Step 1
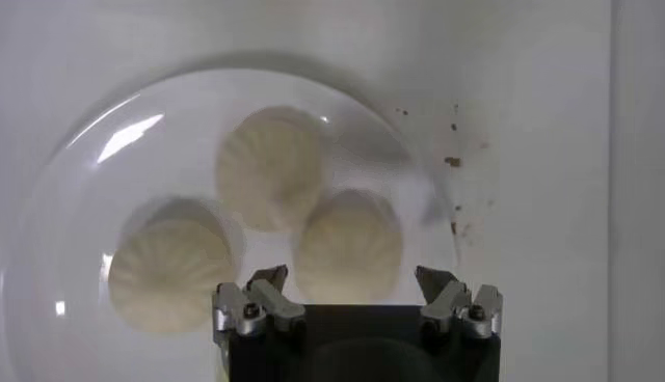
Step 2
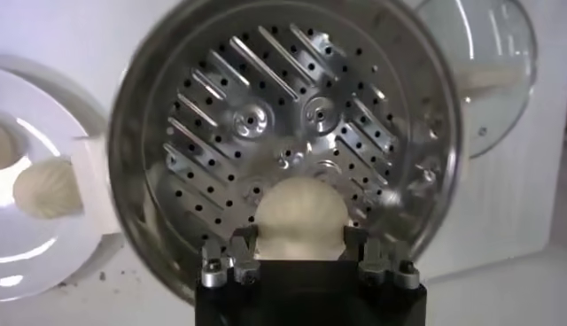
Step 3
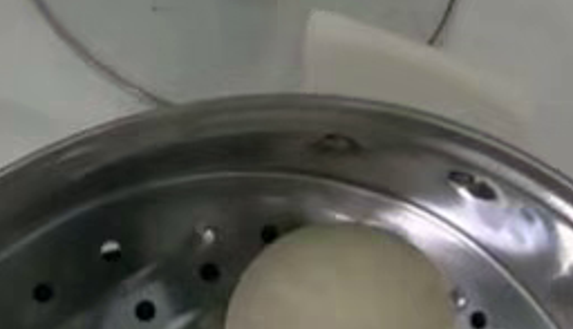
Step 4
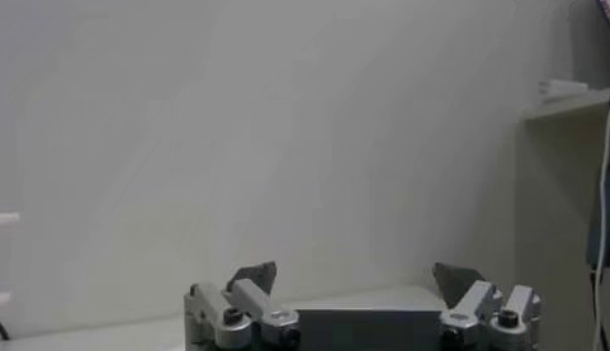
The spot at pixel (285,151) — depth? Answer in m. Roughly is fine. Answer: About 0.70 metres
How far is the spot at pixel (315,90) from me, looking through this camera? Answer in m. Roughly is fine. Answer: About 0.71 metres
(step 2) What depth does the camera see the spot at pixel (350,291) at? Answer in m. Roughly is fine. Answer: About 0.14 metres
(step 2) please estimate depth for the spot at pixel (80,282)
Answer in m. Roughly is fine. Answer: About 0.44 metres
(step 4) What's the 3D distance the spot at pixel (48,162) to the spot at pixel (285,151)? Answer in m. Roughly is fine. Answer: About 0.35 metres
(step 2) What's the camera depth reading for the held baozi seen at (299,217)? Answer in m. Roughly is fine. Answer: About 0.22 metres
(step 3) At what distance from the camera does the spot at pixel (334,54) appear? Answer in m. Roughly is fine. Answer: About 0.25 metres
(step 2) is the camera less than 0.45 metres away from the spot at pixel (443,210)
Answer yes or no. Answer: Yes
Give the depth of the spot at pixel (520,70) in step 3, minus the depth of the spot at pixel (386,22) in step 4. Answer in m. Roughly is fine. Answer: -0.26 metres
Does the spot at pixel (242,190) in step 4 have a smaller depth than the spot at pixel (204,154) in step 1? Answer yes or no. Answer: No
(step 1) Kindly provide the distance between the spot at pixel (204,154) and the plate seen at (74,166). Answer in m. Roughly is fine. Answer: About 0.08 metres
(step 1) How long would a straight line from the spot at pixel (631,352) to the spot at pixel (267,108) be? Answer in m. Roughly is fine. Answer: About 0.39 metres
